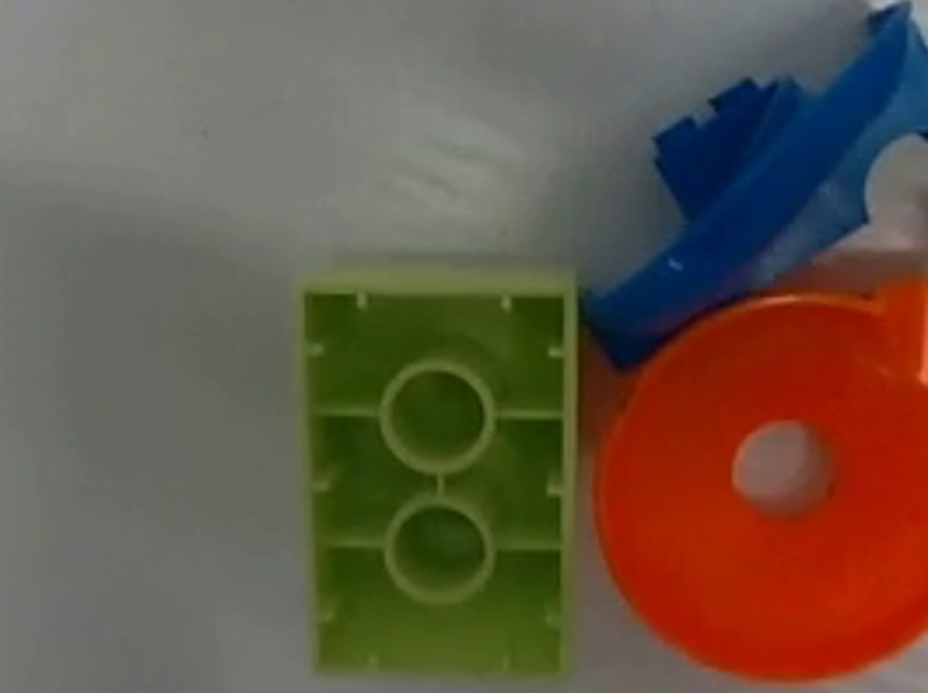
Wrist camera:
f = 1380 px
camera to the pale green plastic lego brick located at 442,372 distance pls
16.0 cm.
Set the gripper width for the pale green plastic lego brick located at 442,372: how wide is it?
3.1 cm.
How long is the pale green plastic lego brick located at 442,372 physically?
4.8 cm.
